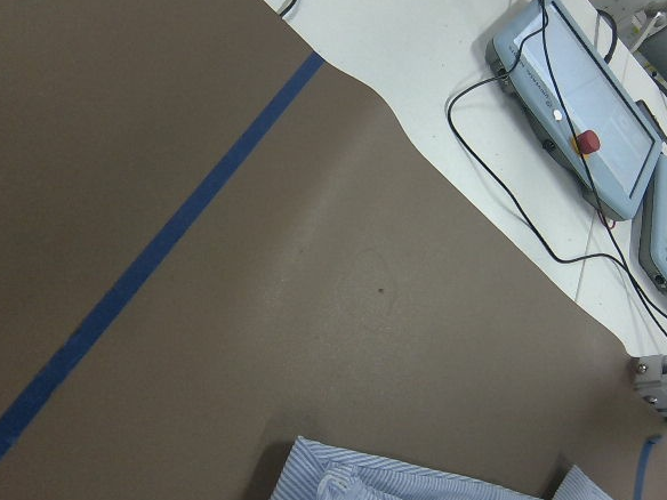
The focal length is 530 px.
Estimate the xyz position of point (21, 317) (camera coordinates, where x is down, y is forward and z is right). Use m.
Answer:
(0.028, 0.223, -0.130)

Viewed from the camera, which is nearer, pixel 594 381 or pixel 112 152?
pixel 112 152

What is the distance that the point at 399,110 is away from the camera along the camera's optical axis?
554 millimetres

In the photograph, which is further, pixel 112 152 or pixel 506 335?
pixel 506 335

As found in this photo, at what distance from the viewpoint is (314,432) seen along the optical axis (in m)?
0.280

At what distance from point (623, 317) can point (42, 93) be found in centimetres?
67.1

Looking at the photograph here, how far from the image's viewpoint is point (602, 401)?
1.375ft

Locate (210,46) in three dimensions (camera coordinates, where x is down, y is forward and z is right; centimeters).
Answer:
(-12.1, 31.6, -7.3)

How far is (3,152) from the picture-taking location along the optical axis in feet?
0.780

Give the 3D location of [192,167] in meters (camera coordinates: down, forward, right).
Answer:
(-0.045, 0.286, -0.076)

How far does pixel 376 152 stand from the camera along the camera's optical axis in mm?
364

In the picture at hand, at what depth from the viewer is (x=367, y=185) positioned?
1.152 feet

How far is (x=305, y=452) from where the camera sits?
9.96 inches

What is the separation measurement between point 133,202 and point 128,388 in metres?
0.089

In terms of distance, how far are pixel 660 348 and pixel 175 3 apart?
702 millimetres

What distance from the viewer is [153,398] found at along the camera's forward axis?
9.51 inches

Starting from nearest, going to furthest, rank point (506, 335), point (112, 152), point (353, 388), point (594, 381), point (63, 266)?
point (63, 266) < point (112, 152) < point (353, 388) < point (506, 335) < point (594, 381)

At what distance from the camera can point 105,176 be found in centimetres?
25.9

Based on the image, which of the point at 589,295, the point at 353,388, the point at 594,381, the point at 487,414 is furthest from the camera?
the point at 589,295

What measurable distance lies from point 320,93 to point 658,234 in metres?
0.589

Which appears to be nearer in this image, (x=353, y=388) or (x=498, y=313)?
(x=353, y=388)

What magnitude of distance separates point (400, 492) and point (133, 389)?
15.3cm

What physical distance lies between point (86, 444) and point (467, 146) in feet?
1.621
